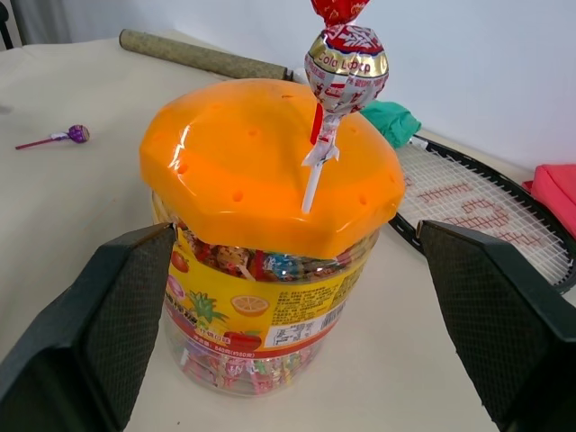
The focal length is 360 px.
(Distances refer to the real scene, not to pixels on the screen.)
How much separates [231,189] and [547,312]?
122 millimetres

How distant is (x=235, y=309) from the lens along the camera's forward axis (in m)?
0.185

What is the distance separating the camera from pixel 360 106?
0.121 meters

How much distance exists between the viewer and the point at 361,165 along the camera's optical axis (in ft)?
0.575

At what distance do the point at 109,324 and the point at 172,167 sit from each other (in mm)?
113

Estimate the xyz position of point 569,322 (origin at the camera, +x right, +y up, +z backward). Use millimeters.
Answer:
(47, -18, -58)

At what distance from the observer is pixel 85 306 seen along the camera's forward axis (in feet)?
0.198

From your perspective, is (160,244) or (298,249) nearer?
(160,244)

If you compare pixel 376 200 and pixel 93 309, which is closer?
pixel 93 309

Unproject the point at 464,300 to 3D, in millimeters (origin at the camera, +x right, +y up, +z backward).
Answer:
(41, -19, -79)

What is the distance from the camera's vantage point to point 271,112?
0.599ft

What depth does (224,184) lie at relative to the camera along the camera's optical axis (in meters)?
0.159

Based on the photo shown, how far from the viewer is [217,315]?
7.49 inches

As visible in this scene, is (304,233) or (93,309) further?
(304,233)

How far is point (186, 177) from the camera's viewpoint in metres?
0.163

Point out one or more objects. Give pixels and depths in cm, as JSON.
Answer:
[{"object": "orange holed lid", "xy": [262, 162], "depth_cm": 16.3}]

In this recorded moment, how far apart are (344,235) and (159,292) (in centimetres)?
9.3

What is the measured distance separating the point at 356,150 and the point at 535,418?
13.8 cm
